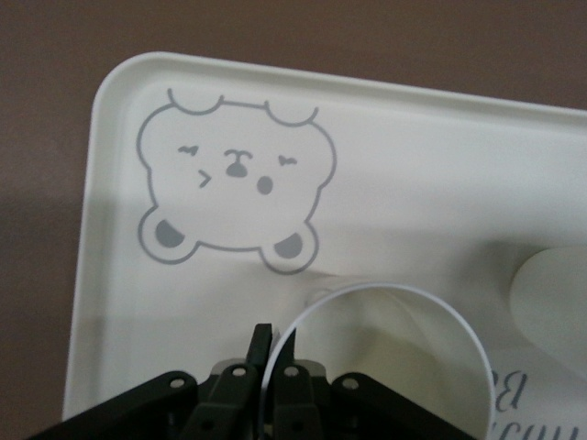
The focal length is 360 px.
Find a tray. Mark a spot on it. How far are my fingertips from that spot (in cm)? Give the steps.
Where the fingertips would meet: pixel (274, 358), depth ≈ 16.4 cm
Tray: pixel (243, 182), depth ≈ 18.6 cm
Ahead = object depth - fingertip depth = 18.6 - 16.4 = 2.2 cm
Right of the fingertips ≈ -1.7 cm
Down from the fingertips ≈ -8.4 cm
Total distance = √(ahead² + right² + down²) = √(2.2² + (-1.7)² + (-8.4)²) = 8.8 cm
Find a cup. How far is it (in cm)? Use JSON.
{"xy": [390, 332], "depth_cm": 18.8}
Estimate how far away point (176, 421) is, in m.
0.11
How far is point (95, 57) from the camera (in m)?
0.18
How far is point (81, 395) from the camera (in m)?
0.18
